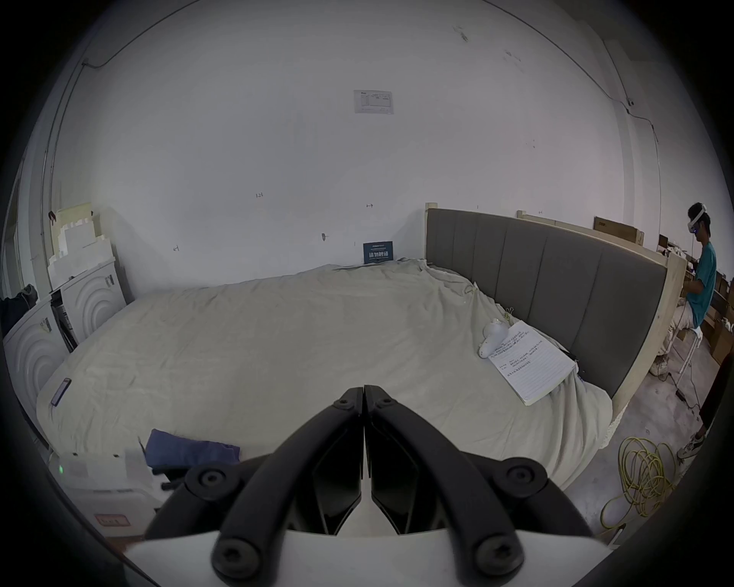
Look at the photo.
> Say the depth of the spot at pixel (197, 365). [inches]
18.2
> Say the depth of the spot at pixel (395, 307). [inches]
27.9
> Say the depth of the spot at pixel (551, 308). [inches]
16.3
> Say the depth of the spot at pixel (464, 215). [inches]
31.2
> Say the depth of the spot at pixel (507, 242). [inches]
22.2
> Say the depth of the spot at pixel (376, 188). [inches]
45.1
